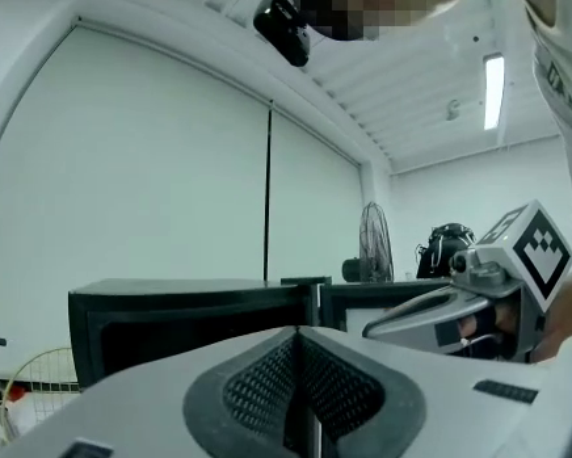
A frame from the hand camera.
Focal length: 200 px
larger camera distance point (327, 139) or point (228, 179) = point (327, 139)
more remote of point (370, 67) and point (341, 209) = point (341, 209)
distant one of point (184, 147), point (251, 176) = point (251, 176)
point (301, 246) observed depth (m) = 1.6
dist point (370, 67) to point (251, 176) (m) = 1.4
